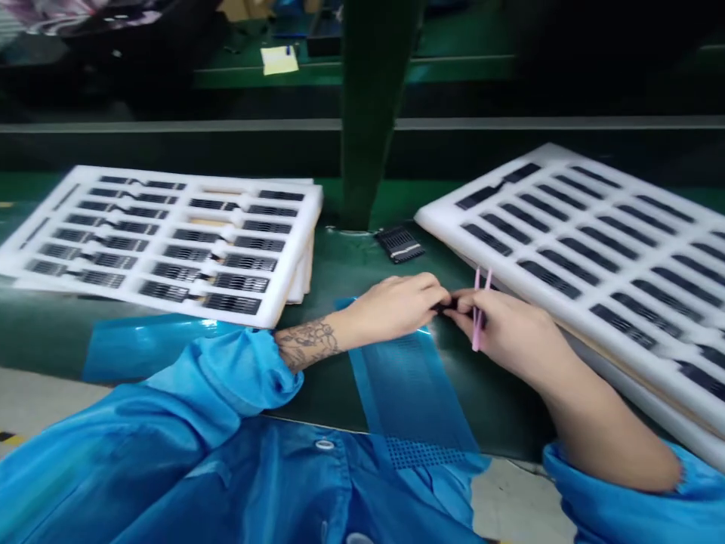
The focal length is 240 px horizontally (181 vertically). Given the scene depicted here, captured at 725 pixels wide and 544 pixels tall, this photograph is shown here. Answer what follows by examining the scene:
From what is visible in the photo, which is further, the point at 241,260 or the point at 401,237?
the point at 401,237

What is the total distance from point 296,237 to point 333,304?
0.137 m

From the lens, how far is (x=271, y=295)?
0.251 meters

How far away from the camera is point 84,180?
298mm

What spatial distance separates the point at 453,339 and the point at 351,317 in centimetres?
16.7

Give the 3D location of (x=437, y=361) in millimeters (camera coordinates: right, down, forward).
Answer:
(90, 147, 319)

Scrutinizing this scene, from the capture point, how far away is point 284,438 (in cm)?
24.5

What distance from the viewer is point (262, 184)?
0.319m

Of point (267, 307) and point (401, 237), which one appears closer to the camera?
point (267, 307)

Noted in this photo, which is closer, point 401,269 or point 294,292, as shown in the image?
point 294,292

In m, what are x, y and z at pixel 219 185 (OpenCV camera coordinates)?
(-0.207, -0.168, 0.313)

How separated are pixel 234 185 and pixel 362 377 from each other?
0.386 metres

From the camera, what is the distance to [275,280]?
0.258 meters

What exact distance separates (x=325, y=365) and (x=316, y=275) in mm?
166

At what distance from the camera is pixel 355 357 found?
1.021ft

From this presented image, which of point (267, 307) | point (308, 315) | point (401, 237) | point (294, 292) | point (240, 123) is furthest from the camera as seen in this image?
point (240, 123)

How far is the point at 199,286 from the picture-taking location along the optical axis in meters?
0.250

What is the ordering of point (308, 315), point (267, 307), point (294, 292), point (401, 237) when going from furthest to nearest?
point (401, 237) > point (308, 315) > point (294, 292) > point (267, 307)

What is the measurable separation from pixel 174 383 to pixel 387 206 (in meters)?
0.433

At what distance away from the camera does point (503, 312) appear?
0.266m

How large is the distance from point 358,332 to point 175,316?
28.3 centimetres

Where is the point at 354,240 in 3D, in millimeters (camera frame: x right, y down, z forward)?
(-15, -68, 386)

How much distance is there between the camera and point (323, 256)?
0.371 meters
